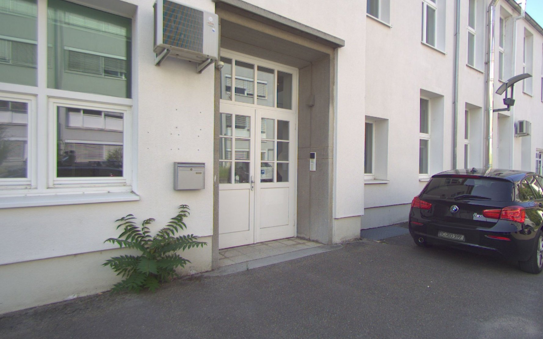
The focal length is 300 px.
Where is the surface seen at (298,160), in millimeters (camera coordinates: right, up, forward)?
(532, 174, 5895)

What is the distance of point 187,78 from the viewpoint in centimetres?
375

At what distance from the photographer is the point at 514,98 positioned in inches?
500

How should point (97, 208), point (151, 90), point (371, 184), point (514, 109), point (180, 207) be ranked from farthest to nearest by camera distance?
point (514, 109), point (371, 184), point (180, 207), point (151, 90), point (97, 208)

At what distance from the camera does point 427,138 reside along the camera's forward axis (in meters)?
9.15

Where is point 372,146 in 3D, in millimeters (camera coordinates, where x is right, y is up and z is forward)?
(2532, 563, 7520)

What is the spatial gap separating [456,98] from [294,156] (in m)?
6.70

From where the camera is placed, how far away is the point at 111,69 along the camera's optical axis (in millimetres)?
3581

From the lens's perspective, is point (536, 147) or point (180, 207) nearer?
point (180, 207)

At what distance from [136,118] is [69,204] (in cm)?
109

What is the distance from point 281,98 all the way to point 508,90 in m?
9.40

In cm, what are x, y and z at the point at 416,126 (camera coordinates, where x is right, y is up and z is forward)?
(428, 121, 879)

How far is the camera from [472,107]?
418 inches

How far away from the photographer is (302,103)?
580 cm

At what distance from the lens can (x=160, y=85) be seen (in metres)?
3.56

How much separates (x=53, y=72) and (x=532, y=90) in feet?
60.5

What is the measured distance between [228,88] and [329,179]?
234 cm

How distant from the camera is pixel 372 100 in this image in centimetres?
689

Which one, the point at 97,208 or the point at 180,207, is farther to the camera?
the point at 180,207

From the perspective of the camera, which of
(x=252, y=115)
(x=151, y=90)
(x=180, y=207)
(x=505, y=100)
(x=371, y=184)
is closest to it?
(x=151, y=90)

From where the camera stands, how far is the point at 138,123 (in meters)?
3.46

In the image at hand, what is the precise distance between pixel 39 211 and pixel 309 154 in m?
3.98
